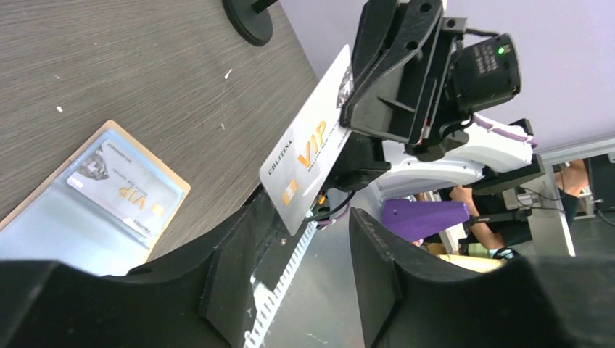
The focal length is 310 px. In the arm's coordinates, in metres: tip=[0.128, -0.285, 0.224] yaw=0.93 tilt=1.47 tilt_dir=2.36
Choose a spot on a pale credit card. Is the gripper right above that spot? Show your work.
Pale credit card: pixel (114, 180)
Where the gripper would land: (94, 270)
Error right in the picture: about -0.012 m (measured parallel to the ground, though from here the point appears right of the landing spot)
Error up in the picture: about 0.075 m
Picture right, in the arm's axes = (cos(yaw), sin(yaw)) = (cos(0.93), sin(0.93)) = (0.598, 0.802)
Picture up, in the arm's axes = (-sin(yaw), cos(yaw)) = (-0.802, 0.598)
Move = error right * picture right + error up * picture up = -0.012 * (0.598, 0.802) + 0.075 * (-0.802, 0.598) = (-0.067, 0.035) m
New position = tip + move = (0.128, -0.285) + (-0.067, 0.035) = (0.061, -0.250) m
Distance to move = sqrt((-0.067)^2 + 0.035^2) = 0.076 m
Lined up (within 0.02 m)? 0.076 >= 0.02, so no
